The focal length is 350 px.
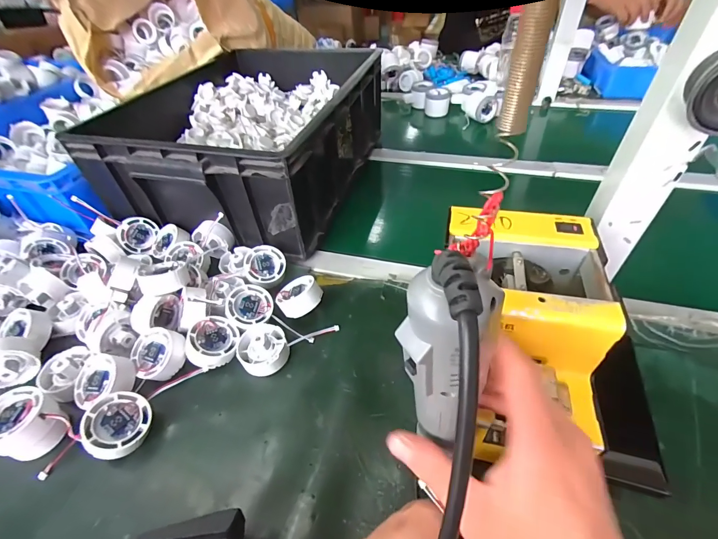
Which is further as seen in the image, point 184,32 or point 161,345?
point 184,32

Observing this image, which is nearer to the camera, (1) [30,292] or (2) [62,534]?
(2) [62,534]

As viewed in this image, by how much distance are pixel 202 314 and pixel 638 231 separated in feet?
1.492

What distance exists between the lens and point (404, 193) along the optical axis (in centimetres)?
108.9

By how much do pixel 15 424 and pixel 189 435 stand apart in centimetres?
14.4

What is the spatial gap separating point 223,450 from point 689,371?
472 millimetres

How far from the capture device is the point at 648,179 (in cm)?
29.8

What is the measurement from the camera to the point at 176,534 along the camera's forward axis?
0.800ft

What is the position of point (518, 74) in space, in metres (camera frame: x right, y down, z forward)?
(0.042, -0.051, 0.091)

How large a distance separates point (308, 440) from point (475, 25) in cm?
152.1

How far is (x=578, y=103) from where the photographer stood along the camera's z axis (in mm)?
874

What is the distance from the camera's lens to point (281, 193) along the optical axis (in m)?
0.433

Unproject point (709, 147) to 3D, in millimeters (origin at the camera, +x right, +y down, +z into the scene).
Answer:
(269, -93, 269)

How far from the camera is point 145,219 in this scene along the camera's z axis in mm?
528

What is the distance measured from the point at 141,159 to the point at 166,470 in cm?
36.6

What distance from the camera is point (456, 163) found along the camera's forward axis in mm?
704

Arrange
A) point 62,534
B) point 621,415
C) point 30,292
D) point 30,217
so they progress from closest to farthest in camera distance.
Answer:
1. point 62,534
2. point 621,415
3. point 30,292
4. point 30,217

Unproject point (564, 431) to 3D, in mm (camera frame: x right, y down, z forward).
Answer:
(106, 83, 181)

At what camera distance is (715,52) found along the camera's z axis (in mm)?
233

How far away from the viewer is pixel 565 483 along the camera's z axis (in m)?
0.168

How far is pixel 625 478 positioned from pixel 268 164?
0.456 metres

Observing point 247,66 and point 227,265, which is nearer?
point 227,265

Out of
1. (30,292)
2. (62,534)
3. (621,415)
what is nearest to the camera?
(62,534)
